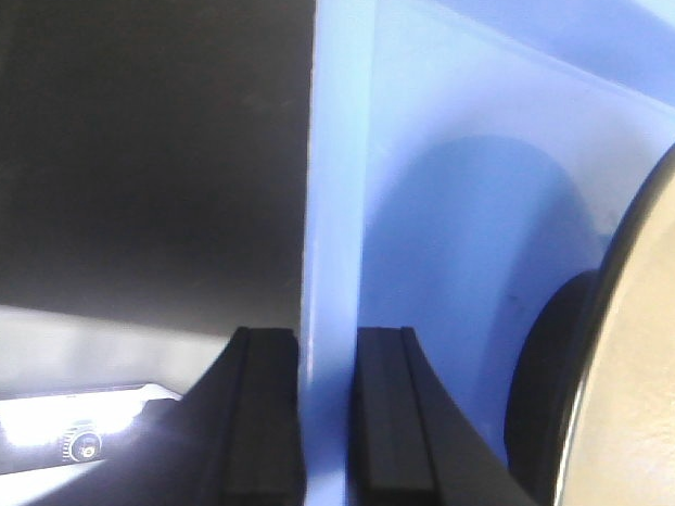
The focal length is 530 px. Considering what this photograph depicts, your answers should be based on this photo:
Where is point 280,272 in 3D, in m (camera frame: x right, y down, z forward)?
(-0.040, 0.013, 0.375)

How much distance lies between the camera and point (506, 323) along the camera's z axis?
176 millimetres

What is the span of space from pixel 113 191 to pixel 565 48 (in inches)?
10.23

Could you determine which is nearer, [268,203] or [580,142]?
[580,142]

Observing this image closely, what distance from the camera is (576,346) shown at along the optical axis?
4.40 inches

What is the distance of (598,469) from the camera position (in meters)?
0.167

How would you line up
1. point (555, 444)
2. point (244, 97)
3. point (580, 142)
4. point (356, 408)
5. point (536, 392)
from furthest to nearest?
1. point (244, 97)
2. point (580, 142)
3. point (536, 392)
4. point (555, 444)
5. point (356, 408)

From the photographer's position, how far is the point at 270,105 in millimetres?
369

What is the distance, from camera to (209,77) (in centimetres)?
34.1

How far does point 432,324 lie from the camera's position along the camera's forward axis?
163mm

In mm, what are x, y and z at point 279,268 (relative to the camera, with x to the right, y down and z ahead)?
(-41, 11, 382)

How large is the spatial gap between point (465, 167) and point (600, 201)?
0.065 m

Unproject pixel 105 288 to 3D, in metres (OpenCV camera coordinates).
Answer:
(-0.144, 0.022, 0.333)

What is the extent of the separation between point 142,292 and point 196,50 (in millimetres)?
158

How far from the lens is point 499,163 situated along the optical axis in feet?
0.565

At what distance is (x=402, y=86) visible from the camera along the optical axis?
0.153 metres

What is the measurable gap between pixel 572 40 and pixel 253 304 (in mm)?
273

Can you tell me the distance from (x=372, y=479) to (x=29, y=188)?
27.7 cm

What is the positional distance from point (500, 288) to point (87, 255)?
251 mm

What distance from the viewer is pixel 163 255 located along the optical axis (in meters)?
0.348

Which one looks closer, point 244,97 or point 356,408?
point 356,408

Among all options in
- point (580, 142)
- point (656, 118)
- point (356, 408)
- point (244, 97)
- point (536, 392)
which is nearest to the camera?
point (356, 408)
